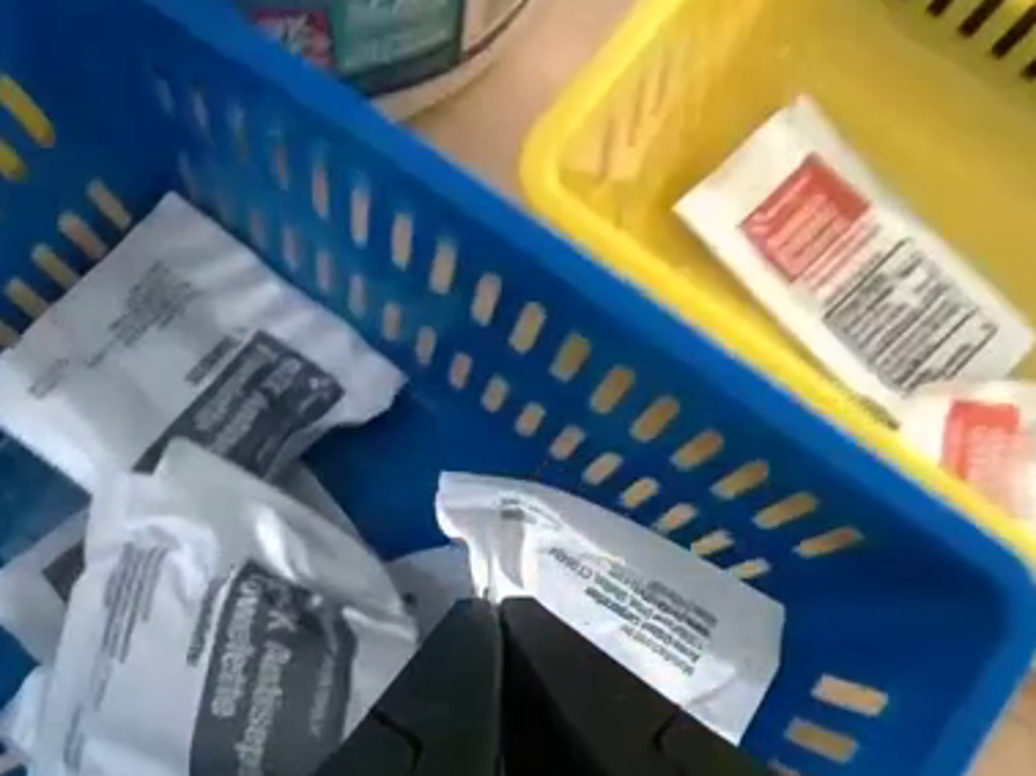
Is the white packet at (840, 261) small enough across to fit a 0.6 inches opening?
Answer:
No
What is the true length of the white packet at (840, 261), not its size in pixels (inches)? No need to be exact.
Answer:
2 inches
